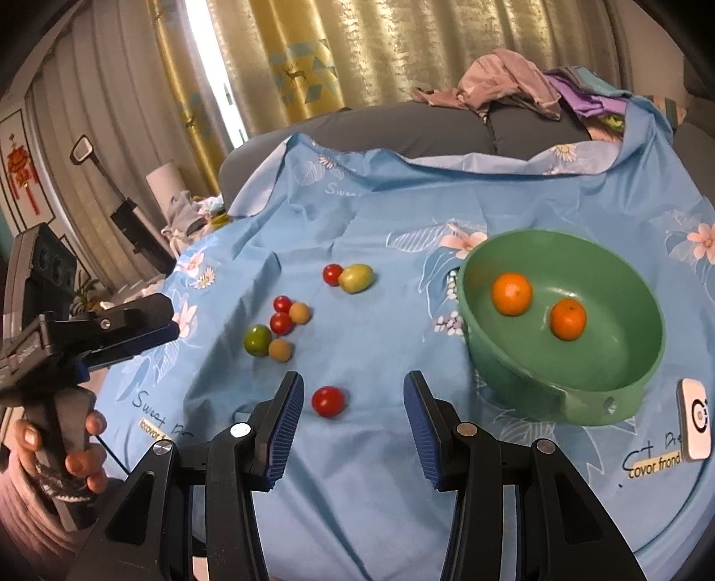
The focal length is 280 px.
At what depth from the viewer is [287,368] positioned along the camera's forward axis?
0.958 feet

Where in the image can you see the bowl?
[581,389]

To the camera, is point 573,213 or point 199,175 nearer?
point 573,213

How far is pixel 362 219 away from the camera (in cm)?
48.9

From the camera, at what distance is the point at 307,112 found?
86.6 centimetres

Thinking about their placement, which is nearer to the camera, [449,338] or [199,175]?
[449,338]

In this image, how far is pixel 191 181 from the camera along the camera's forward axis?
1100 mm

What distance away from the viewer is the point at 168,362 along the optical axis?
335 mm

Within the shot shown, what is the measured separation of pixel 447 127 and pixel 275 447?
2.236ft

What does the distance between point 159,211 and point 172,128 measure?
1.598 feet

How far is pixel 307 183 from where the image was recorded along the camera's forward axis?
61.3 cm

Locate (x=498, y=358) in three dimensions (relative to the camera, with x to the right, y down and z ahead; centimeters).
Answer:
(9.0, 3.3, 15.6)

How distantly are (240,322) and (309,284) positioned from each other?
0.373ft

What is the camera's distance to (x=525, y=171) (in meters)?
0.459

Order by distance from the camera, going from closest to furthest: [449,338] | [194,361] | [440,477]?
[440,477] < [449,338] < [194,361]

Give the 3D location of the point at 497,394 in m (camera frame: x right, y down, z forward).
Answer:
(0.113, 0.071, 0.193)

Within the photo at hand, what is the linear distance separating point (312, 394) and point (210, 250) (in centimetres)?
44.2

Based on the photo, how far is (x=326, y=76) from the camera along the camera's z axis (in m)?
0.792
